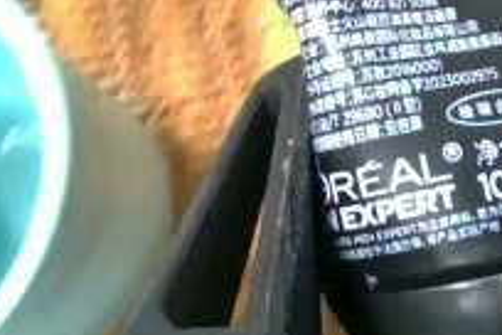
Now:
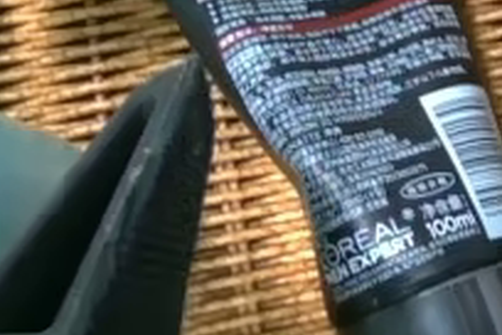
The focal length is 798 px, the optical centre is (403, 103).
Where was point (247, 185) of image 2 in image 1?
hidden
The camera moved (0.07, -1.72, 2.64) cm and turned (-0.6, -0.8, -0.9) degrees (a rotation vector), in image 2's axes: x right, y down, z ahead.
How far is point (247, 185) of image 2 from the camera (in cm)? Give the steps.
In image 1: hidden, so can't triangulate
Depth ≈ 21.0 cm
